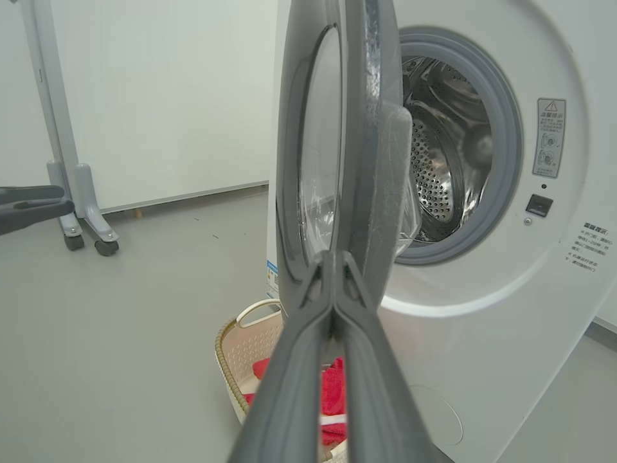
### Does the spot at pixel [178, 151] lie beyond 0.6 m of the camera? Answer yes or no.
Yes.

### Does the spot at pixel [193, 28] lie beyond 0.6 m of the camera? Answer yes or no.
Yes.

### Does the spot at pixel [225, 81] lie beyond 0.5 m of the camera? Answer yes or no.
Yes.

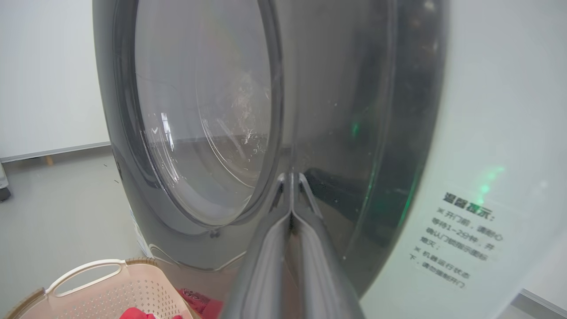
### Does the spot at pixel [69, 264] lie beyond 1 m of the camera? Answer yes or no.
No.

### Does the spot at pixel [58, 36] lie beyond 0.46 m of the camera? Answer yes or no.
Yes.

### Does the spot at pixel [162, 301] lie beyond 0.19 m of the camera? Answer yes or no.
Yes.

